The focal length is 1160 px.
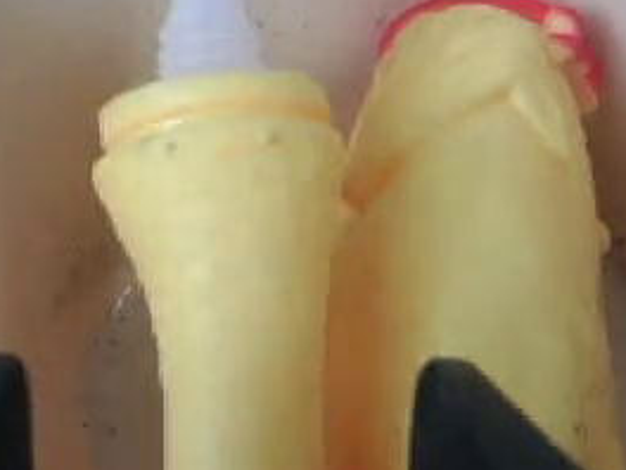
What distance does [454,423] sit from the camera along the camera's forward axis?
108mm

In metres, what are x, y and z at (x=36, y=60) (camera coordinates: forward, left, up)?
(0.221, 0.053, 0.034)

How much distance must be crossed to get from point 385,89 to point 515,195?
39 millimetres

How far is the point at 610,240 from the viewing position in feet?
0.99

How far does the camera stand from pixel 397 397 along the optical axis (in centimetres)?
19.7

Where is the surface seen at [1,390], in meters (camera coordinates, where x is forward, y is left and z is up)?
(0.108, 0.029, -0.014)

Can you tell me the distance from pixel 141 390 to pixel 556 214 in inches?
4.71

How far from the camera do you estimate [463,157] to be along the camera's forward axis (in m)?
0.22

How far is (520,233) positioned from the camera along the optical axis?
0.21 metres

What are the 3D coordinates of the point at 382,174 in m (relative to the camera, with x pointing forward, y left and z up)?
(0.223, -0.013, 0.012)

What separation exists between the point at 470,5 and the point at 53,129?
0.09 metres

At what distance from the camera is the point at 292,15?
0.26m

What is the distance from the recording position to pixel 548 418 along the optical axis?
197mm

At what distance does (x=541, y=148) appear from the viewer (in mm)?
224

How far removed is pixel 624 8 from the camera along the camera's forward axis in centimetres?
24.9
